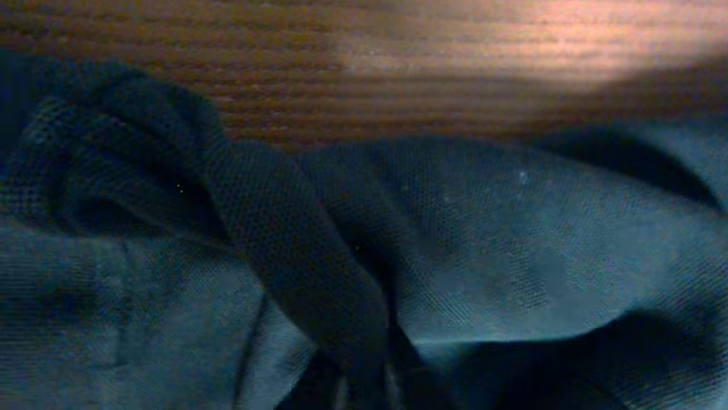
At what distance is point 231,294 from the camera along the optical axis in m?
0.10

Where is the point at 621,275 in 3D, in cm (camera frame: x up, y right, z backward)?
(-1.8, 6.7, -9.6)

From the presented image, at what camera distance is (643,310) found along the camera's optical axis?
3.89 inches

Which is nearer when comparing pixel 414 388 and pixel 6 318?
pixel 414 388

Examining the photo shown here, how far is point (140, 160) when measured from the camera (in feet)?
0.24

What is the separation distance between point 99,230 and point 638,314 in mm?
135

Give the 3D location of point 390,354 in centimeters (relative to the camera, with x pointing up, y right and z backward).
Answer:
(-2.9, 0.5, -7.3)

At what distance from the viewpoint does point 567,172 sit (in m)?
0.09

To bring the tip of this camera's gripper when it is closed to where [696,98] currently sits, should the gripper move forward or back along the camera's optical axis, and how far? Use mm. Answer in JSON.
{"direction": "forward", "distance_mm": 18}

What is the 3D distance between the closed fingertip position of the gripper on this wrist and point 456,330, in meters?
0.02

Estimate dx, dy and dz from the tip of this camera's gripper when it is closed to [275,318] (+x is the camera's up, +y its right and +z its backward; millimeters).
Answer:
(3, -24, -4)

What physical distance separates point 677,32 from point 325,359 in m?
0.13

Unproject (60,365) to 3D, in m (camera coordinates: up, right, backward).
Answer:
(-0.041, -0.078, -0.093)

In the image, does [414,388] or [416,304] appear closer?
[414,388]

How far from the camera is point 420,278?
0.09 metres

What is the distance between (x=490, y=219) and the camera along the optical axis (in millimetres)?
91

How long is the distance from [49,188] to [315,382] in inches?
2.44

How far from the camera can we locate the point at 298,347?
0.332ft

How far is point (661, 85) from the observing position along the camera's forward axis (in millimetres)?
109

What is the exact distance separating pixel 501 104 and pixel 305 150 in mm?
55

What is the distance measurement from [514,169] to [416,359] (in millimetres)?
51

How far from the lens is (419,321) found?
93 millimetres

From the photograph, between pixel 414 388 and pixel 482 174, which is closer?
pixel 414 388

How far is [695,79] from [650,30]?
2.5 cm

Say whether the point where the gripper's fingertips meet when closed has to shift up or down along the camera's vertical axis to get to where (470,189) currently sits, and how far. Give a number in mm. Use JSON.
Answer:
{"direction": "up", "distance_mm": 38}
